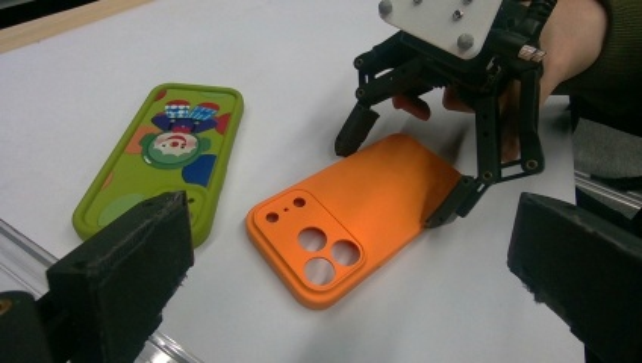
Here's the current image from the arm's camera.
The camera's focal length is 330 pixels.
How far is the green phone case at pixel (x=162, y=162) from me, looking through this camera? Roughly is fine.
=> 22 centimetres
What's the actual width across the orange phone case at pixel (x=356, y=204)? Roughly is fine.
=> 8 centimetres
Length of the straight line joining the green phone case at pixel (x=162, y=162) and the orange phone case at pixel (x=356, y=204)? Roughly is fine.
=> 13 centimetres
